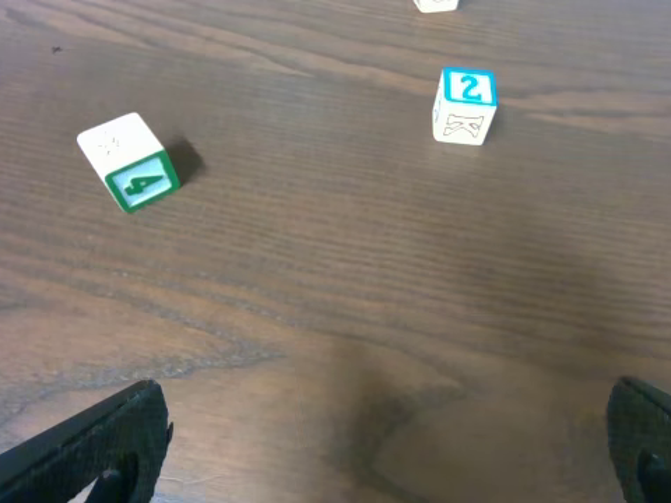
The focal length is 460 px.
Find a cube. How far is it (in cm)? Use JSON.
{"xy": [125, 152], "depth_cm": 20.7}
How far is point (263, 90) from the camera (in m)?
0.28
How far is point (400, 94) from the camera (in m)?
0.29
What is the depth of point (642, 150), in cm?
28.1
